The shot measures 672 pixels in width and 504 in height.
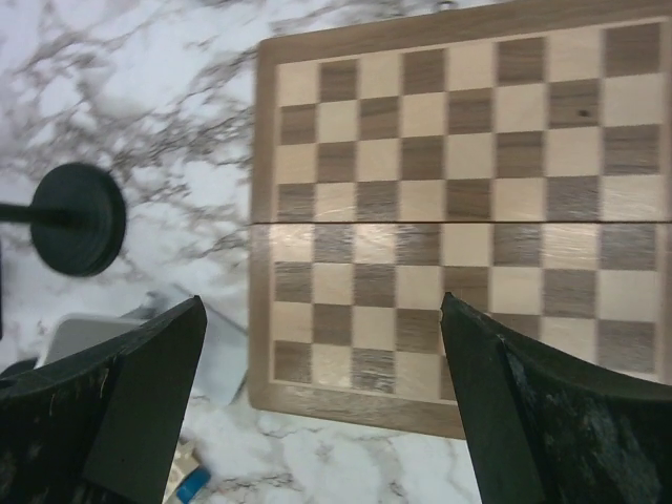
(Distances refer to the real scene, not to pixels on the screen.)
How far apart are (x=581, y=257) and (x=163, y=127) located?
1.163 ft

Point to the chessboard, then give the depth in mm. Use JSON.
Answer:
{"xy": [462, 201], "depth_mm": 271}

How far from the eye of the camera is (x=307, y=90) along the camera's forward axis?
30.6 cm

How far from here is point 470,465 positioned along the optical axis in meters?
0.292

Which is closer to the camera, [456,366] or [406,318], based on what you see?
[456,366]

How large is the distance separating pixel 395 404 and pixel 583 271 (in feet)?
0.488

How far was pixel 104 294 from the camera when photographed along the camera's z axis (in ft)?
1.296

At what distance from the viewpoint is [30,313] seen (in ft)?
1.396

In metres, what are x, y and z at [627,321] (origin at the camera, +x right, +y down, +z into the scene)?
(0.171, 0.040, 0.242)

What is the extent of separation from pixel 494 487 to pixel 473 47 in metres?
0.264

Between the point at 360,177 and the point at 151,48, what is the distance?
0.826 feet

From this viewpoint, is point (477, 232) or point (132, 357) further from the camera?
point (477, 232)

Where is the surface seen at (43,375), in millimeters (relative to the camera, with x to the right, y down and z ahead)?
(-61, 25, 84)

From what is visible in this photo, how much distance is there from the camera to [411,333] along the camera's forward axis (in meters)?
0.281

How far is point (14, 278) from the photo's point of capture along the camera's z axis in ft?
1.422

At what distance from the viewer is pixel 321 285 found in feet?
0.986

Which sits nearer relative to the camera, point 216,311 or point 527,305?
point 527,305

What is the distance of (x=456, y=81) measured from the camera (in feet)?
0.899
